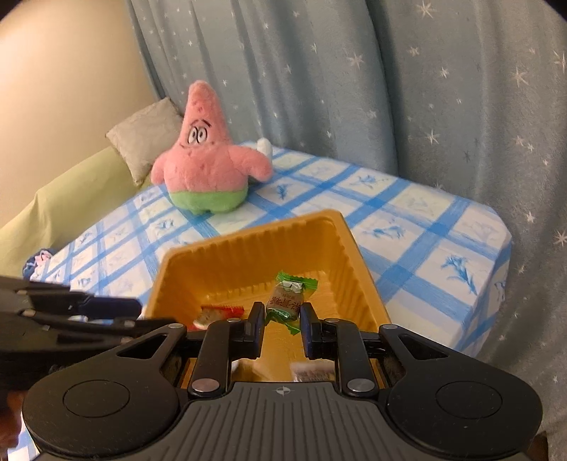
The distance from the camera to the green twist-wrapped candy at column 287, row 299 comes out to 15 cm.
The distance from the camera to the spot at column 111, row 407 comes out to 4 cm.
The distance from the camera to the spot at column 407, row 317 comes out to 24 cm.
